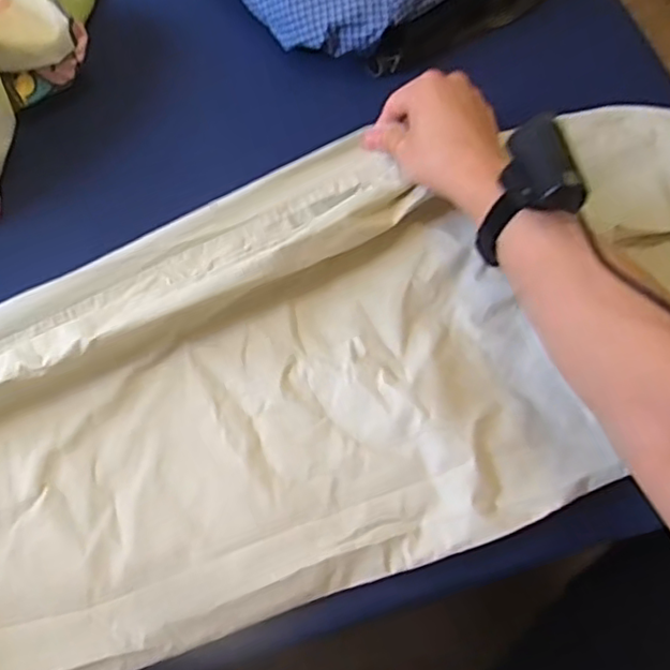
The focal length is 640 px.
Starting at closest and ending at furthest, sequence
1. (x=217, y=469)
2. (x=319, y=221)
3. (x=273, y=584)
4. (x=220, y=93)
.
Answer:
(x=273, y=584)
(x=217, y=469)
(x=319, y=221)
(x=220, y=93)

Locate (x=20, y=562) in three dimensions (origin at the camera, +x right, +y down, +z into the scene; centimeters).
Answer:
(-23.2, 16.8, 42.6)

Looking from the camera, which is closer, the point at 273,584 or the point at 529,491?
the point at 273,584

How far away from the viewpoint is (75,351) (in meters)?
0.47

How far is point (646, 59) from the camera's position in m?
0.81

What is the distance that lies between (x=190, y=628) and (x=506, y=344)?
0.35m

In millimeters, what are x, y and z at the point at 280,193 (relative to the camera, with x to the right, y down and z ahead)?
(-54, -124, 598)

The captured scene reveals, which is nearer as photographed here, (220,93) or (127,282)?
(127,282)

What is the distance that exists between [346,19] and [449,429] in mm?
416

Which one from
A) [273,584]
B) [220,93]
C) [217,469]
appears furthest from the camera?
[220,93]

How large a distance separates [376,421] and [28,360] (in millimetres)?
275

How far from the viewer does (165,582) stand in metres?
0.43

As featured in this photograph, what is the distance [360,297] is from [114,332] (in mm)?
212

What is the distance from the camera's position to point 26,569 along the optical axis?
424 mm

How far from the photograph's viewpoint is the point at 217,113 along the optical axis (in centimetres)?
74.6

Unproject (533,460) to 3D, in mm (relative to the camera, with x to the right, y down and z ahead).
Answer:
(153, 103, 521)

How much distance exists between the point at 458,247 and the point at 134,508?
351mm

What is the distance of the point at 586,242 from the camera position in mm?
436

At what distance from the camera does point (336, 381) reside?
0.52 metres

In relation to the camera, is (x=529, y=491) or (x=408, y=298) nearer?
(x=529, y=491)

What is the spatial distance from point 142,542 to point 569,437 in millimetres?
343

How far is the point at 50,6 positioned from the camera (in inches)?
23.44

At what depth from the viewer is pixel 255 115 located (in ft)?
2.48
